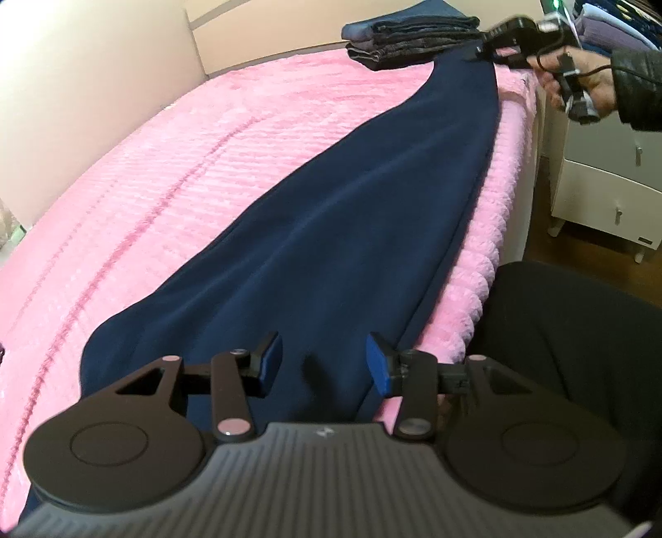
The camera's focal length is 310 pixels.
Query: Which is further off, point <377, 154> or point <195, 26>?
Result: point <195, 26>
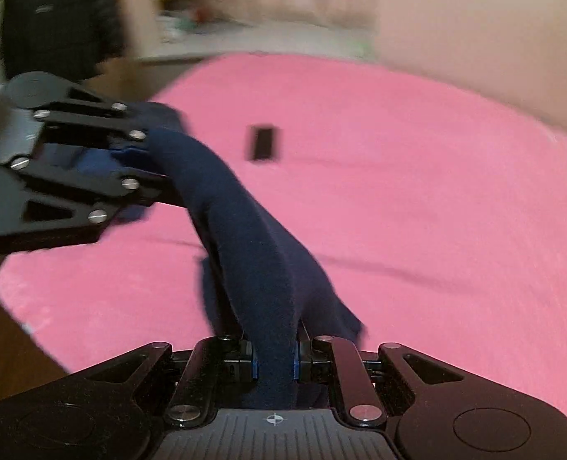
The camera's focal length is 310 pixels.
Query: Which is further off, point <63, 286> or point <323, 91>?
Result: point <323, 91>
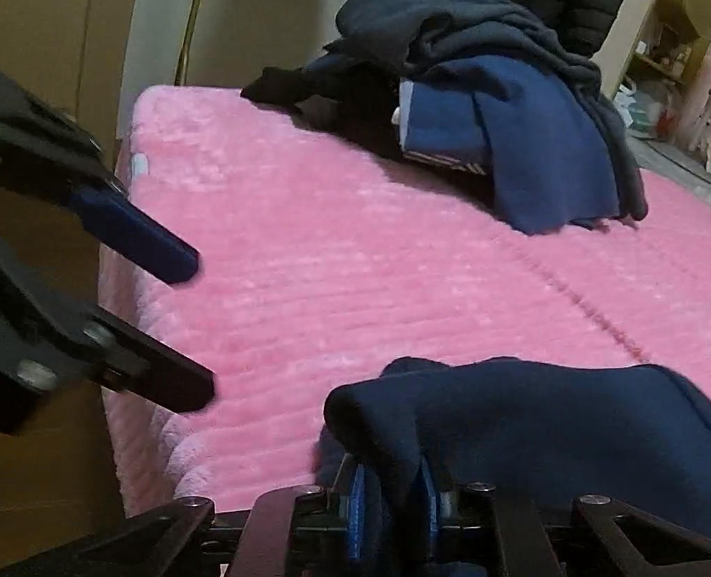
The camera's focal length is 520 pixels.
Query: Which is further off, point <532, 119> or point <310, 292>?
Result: point <532, 119>
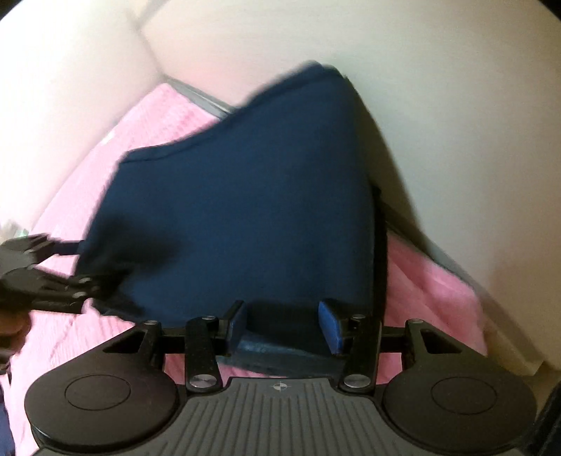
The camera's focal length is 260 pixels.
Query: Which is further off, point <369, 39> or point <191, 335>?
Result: point <369, 39>
